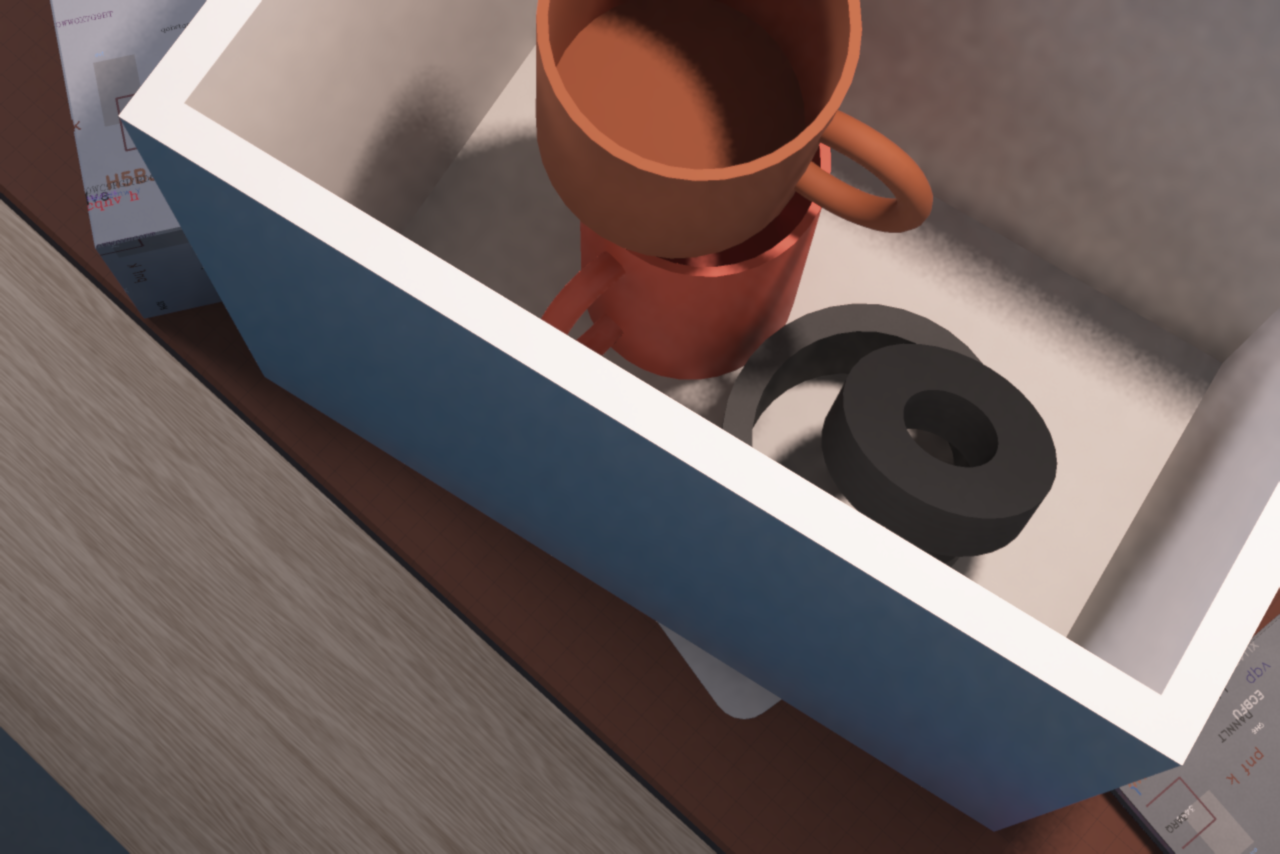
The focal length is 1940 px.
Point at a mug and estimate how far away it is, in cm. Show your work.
Pixel: (707, 117)
Endpoints: (536, 129), (872, 129)
Apparent size = 872 - 536 = 336 px
Real size: about 9.9 cm
Depth = focal length * real size / apparent size = 1940 * 9.9 / 336 = 57.2 cm
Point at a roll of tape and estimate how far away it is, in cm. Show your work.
Pixel: (923, 482)
Endpoints: (841, 389), (1037, 508)
Apparent size = sqrt((1037 - 841)^2 + (508 - 389)^2) = 229 px
Real size: about 7.0 cm
Depth = focal length * real size / apparent size = 1940 * 7.0 / 229 = 59.3 cm
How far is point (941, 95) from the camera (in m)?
0.647
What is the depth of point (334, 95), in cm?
57.3
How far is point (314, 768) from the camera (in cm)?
146.7
